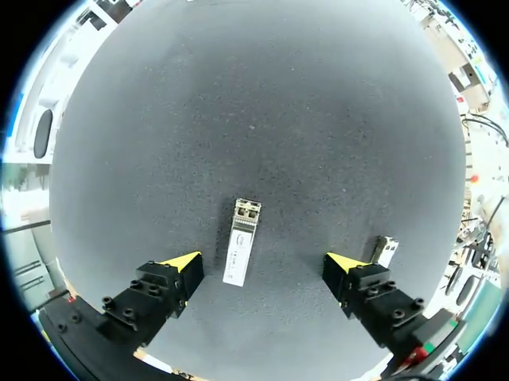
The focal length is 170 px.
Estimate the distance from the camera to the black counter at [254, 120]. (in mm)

about 99 mm

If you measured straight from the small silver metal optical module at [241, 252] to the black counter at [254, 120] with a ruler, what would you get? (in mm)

about 81 mm

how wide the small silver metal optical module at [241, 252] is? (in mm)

about 13 mm

